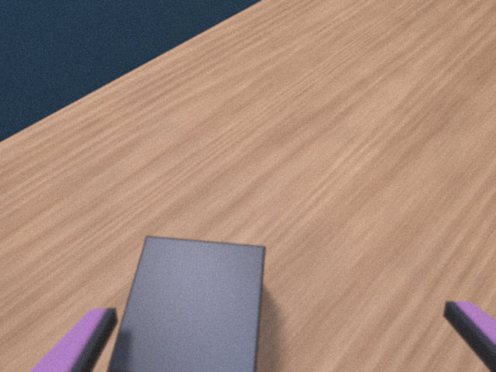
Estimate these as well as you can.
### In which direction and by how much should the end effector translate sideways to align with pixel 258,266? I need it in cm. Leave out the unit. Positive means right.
-0.6

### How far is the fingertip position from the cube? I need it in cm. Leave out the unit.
2.9

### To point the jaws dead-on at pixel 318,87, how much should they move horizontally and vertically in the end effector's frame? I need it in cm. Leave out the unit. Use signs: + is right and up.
4.1, 6.1

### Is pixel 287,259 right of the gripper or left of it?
right

